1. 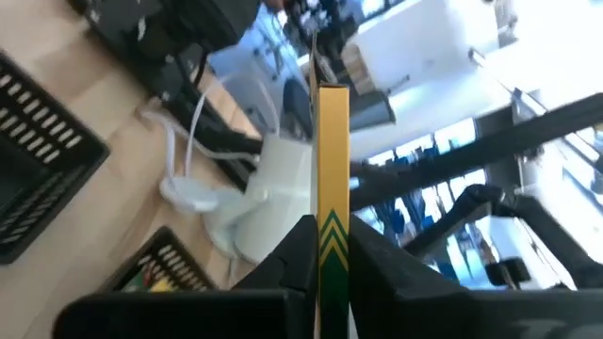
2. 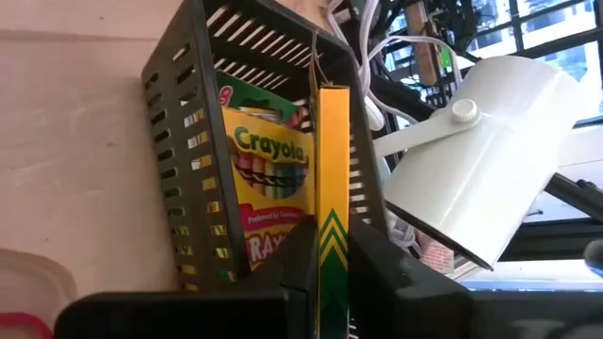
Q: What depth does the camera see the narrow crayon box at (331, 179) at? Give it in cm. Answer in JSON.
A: {"value_cm": 8.5}
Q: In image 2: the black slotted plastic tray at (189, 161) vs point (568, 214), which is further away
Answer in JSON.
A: {"value": "point (568, 214)"}
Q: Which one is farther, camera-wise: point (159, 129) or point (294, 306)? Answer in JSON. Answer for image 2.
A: {"value": "point (159, 129)"}
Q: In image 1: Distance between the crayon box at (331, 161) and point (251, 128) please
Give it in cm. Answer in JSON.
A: {"value_cm": 57.4}
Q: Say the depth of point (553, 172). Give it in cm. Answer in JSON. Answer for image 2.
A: {"value_cm": 23.0}
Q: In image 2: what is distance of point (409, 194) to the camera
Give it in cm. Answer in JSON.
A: {"value_cm": 23.8}
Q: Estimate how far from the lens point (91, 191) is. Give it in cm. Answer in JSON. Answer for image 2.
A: {"value_cm": 10.0}
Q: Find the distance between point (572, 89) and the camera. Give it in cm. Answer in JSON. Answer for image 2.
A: {"value_cm": 22.1}
